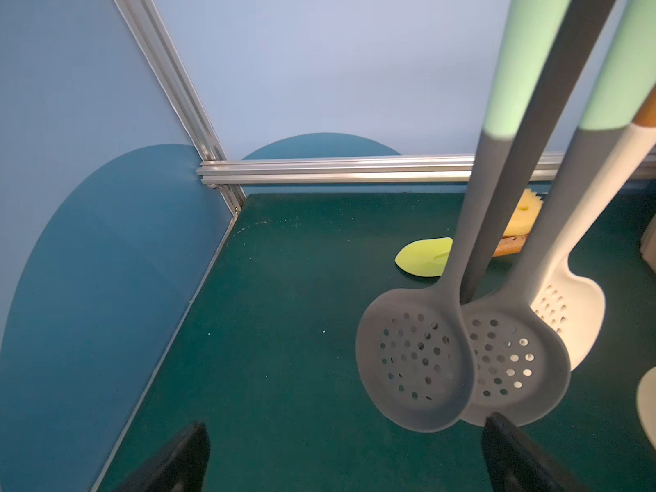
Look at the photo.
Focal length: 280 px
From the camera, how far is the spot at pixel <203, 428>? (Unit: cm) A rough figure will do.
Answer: I'd estimate 9 cm.
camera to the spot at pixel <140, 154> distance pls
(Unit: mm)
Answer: The camera is 451 mm from the spot at pixel <140, 154>.
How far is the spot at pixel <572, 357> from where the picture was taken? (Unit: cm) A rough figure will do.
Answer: Roughly 22 cm from the viewpoint.
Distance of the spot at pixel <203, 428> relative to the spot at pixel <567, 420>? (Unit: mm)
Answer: Best guess: 377 mm.
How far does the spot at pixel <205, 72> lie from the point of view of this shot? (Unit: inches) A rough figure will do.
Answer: I'd say 18 in.
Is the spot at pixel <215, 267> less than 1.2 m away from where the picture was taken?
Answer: Yep.
